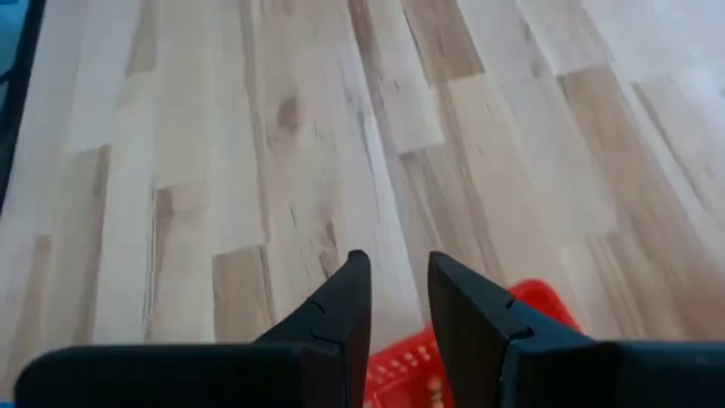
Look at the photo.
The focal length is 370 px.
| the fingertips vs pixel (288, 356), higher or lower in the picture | Higher |
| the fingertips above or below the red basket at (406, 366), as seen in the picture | Above |
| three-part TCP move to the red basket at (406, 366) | Right 0.9 cm; down 9.7 cm; forward 5.9 cm |
